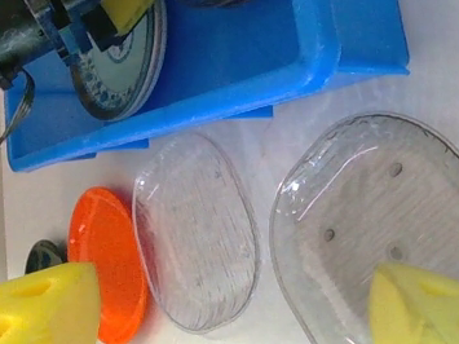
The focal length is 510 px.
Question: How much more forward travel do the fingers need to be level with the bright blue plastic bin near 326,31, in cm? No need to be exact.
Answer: about 12 centimetres

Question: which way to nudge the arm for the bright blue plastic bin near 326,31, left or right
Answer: right

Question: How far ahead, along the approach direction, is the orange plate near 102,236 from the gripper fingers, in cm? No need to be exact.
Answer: about 33 centimetres

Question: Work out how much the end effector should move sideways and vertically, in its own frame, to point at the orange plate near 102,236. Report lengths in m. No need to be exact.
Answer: left 0.13 metres, then down 0.27 metres

